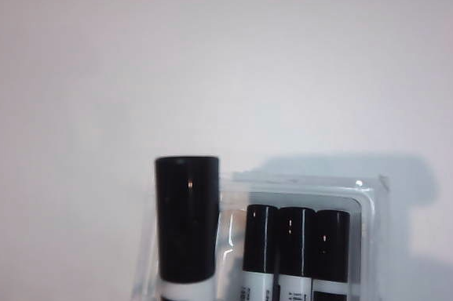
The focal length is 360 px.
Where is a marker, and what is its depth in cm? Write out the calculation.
Position in the image: (187, 179)
Opposite edges: (159, 265), (214, 264)
Apparent size = √((214 − 159)² + (265 − 264)²) = 55 px
Actual size ≈ 1.4 cm
Depth = focal length × actual size ÷ apparent size = 360 × 1.4 ÷ 55 = 9.2 cm
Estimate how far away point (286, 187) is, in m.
0.173
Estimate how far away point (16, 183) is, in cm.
22.2
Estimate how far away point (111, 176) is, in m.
0.209
